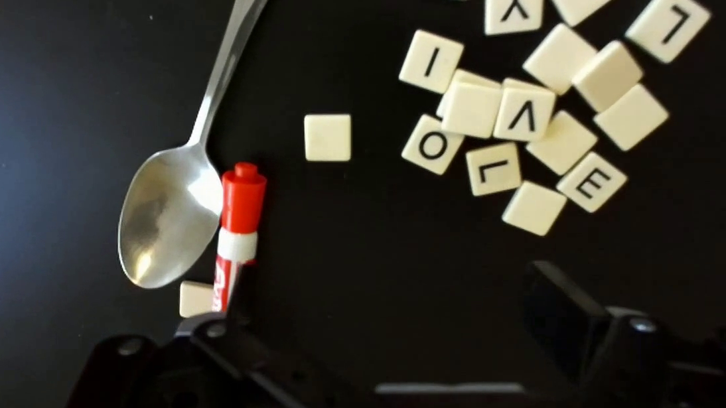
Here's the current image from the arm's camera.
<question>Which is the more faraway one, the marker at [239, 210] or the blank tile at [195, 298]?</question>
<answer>blank tile</answer>
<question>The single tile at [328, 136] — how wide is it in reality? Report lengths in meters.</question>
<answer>0.02</answer>
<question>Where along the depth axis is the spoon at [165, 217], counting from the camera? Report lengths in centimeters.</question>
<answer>21</answer>
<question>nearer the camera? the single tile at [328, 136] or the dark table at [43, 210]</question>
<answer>single tile</answer>
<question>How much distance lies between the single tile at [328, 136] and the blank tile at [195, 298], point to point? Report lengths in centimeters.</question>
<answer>10</answer>
